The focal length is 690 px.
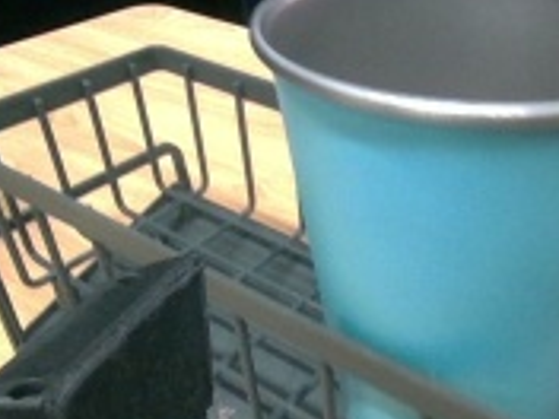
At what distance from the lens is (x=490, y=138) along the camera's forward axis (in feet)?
0.323

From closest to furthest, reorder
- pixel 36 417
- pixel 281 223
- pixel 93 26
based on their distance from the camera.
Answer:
1. pixel 36 417
2. pixel 281 223
3. pixel 93 26

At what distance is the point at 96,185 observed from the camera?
0.291 metres

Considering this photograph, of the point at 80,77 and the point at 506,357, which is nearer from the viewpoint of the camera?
the point at 506,357

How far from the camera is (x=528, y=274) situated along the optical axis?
115 mm

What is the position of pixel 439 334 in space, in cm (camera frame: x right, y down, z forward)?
(3.0, 2.4, 12.7)

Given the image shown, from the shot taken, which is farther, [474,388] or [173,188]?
[173,188]

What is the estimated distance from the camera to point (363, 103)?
4.01 inches

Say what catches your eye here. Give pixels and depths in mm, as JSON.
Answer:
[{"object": "teal cup", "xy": [481, 217], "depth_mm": 108}]

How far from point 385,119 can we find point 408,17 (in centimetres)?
7.2

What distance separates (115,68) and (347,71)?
0.461 feet

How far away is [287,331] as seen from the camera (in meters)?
0.151

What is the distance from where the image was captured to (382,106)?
0.329 feet

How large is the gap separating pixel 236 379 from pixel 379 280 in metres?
0.124

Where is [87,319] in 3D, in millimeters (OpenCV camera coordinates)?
(-20, 12, 78)

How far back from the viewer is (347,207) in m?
0.121

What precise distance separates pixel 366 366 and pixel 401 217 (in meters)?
0.038

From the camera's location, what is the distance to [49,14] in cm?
138.7
